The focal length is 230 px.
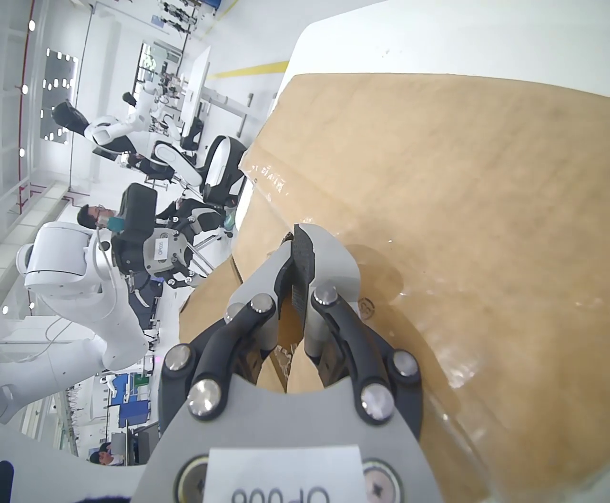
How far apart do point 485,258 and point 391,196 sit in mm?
53

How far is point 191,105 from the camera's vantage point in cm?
172.9

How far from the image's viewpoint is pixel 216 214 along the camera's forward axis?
1.279 feet

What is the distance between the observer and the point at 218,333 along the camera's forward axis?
0.239 ft

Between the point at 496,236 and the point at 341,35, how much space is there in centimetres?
54.8

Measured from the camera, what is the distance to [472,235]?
0.291 ft

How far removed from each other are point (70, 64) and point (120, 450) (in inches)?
301.39

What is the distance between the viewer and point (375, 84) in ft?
0.460

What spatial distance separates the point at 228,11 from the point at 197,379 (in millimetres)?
5872

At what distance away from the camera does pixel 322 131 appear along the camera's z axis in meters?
0.181

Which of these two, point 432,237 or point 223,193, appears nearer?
point 432,237

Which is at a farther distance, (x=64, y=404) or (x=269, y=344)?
(x=64, y=404)

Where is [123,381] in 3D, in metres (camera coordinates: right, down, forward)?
(-3.033, 2.464, 3.878)

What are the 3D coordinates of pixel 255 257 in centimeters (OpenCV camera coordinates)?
(-4.6, 1.7, 25.9)

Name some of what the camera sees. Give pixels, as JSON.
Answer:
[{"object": "clear tape", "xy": [428, 353]}]

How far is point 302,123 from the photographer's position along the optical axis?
20.6cm

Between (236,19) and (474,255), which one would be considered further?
(236,19)

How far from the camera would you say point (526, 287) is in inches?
2.86
